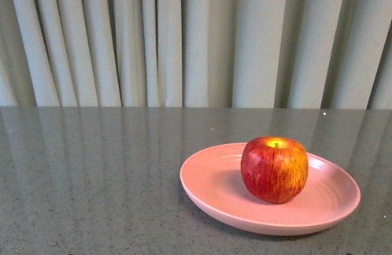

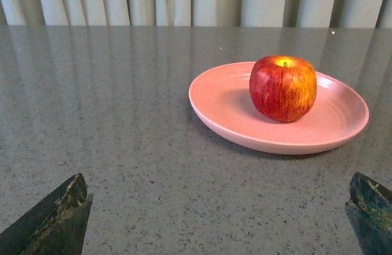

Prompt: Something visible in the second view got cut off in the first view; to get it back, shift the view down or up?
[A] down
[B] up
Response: A

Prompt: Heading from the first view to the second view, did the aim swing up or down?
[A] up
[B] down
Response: B

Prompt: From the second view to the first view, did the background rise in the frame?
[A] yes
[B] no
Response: B

